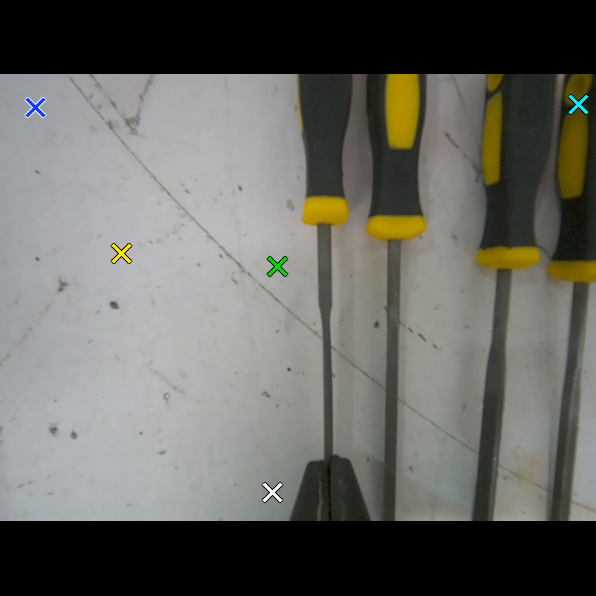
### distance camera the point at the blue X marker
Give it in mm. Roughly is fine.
104 mm.

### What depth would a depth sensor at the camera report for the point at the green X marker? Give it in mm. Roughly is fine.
102 mm.

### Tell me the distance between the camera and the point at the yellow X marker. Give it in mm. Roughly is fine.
105 mm.

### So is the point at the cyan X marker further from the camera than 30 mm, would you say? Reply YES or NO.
YES.

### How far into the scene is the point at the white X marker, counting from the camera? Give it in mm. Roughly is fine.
105 mm.

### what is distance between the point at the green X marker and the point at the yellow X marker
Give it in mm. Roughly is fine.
49 mm.

